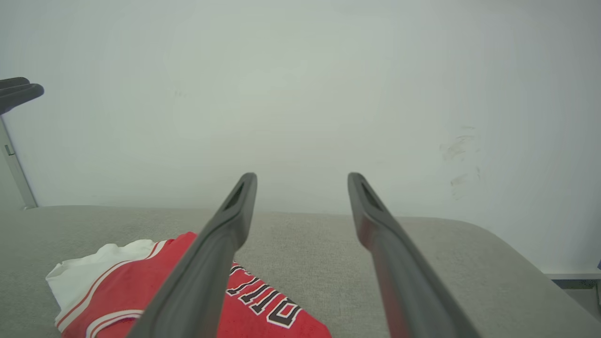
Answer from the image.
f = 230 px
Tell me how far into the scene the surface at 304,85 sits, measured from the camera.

571 millimetres, roughly.

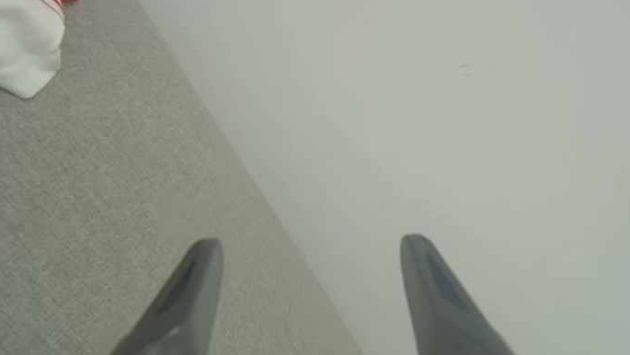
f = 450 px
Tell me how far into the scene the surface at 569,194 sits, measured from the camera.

617 millimetres, roughly.

